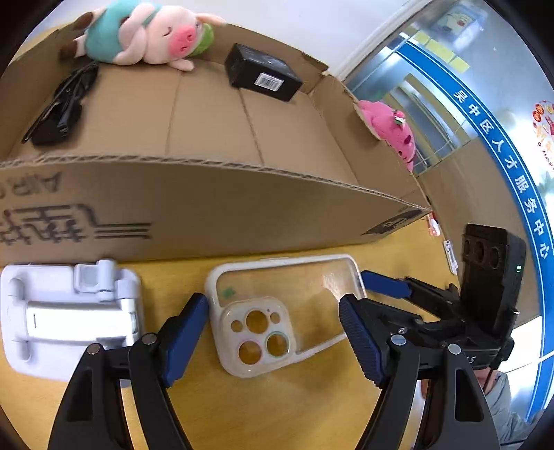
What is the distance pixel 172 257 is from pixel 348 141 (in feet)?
1.00

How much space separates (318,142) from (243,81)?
0.14 m

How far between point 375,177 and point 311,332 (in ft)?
0.75

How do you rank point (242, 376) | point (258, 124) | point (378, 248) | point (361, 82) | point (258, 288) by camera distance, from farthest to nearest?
point (361, 82) → point (378, 248) → point (258, 124) → point (258, 288) → point (242, 376)

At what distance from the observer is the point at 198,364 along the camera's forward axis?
0.341 ft

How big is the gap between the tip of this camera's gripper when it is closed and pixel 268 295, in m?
0.02

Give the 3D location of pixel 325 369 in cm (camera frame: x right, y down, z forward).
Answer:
(4.2, 10.7, 14.5)

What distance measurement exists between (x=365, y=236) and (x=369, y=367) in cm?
15.2

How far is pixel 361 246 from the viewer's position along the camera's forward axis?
0.771ft

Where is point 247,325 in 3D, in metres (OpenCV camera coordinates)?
(-0.016, 0.054, 0.122)

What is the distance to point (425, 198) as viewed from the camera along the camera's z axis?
212 millimetres

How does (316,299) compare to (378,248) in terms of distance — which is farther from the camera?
(378,248)

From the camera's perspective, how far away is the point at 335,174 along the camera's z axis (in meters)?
0.26

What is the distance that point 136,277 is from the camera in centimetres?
9.9

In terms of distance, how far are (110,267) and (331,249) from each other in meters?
0.18

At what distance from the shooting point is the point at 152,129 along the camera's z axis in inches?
5.60

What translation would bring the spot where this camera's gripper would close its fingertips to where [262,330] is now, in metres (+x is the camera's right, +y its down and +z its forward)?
(-0.007, 0.022, -0.007)

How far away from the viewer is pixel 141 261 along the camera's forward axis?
111mm

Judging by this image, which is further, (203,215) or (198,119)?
(198,119)

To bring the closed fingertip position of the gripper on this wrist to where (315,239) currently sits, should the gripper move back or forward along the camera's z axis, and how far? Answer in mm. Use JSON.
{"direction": "forward", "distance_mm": 30}

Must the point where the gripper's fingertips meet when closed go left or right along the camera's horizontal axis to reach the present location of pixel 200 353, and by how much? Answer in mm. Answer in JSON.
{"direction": "left", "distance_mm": 44}

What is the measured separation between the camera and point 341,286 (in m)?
0.19

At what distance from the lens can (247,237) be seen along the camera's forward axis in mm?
120

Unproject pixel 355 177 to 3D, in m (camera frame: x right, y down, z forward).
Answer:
(0.122, -0.092, 0.294)

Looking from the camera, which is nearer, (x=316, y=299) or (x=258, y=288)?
(x=258, y=288)

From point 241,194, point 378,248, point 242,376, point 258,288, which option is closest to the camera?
point 241,194

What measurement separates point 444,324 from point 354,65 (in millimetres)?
1115
